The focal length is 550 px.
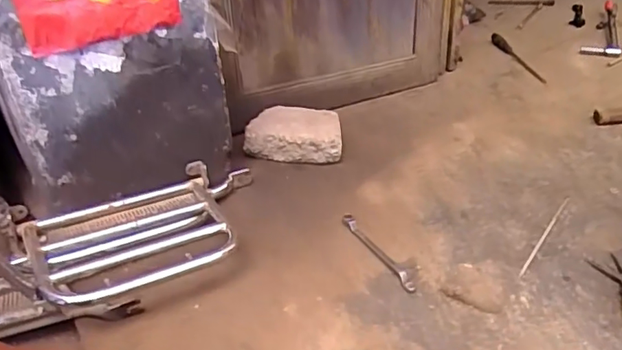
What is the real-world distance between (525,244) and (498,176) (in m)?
0.238

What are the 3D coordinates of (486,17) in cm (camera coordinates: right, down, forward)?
(67.8, -60.5, 212.5)

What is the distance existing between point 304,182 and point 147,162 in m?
0.353

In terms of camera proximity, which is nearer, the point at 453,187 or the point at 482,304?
the point at 482,304

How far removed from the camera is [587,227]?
1.073 meters

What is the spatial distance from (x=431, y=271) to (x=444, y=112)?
0.645 m

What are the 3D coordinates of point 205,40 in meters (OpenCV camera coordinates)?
(-0.193, -0.246, 1.012)

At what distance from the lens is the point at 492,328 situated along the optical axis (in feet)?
2.867

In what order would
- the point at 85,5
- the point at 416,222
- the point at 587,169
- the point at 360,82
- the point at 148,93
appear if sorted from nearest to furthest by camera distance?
the point at 85,5 < the point at 148,93 < the point at 416,222 < the point at 587,169 < the point at 360,82

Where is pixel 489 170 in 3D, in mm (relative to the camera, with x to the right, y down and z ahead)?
(410, -11, 1254)

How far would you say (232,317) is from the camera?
2.964 ft

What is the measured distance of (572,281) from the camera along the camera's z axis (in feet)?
3.120

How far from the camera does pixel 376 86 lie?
147.6 centimetres

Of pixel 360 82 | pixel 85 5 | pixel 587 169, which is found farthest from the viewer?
pixel 360 82

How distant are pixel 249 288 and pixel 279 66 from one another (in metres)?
0.593

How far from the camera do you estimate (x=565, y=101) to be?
1515 millimetres

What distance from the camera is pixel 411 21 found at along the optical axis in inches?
60.00

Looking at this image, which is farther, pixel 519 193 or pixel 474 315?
pixel 519 193

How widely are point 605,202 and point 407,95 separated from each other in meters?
0.581

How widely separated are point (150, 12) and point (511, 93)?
3.546ft

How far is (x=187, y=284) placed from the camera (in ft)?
3.134

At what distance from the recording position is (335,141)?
1.227m
